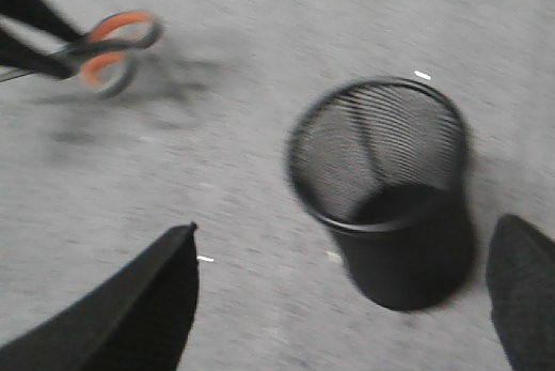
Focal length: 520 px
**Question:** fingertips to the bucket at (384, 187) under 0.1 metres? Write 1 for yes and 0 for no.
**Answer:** 0

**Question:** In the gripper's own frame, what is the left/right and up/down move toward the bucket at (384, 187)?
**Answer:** 0.027 metres to the right and 0.086 metres down

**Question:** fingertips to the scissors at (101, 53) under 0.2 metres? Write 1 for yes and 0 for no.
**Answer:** 0

